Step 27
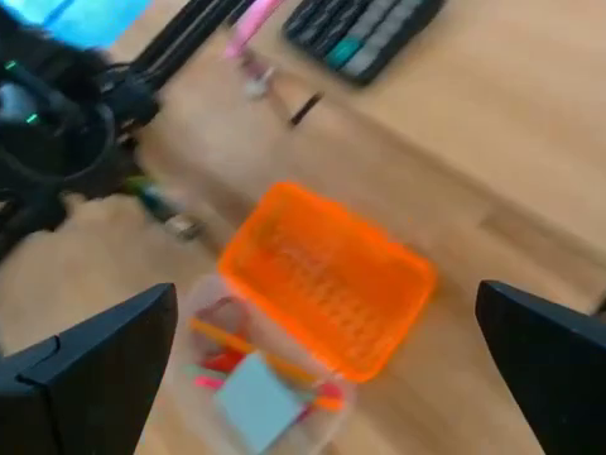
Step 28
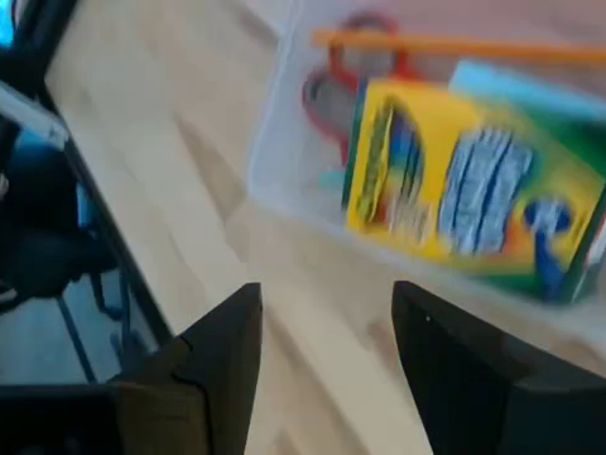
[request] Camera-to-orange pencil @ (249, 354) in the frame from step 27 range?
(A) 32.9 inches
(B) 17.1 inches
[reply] B
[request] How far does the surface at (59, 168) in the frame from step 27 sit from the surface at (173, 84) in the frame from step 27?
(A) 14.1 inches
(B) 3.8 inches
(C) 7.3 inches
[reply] A
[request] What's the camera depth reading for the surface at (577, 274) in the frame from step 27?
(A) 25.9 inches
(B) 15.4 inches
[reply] B
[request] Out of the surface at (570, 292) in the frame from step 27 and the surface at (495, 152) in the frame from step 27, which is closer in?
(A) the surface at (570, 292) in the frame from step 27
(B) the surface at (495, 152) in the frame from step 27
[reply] B
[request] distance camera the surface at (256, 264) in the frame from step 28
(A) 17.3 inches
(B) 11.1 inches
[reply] B
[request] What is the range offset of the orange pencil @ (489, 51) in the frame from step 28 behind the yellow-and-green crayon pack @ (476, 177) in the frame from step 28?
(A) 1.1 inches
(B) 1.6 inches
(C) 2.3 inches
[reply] B
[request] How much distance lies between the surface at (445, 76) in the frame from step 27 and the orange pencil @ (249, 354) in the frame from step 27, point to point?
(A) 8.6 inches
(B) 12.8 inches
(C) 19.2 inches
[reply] B
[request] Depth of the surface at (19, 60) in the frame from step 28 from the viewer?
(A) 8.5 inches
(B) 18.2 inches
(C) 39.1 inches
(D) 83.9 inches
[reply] B
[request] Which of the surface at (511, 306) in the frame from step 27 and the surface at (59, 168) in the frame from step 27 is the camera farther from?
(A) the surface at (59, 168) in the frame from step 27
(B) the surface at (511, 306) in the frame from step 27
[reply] A
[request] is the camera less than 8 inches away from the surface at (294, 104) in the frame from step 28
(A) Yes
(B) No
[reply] B
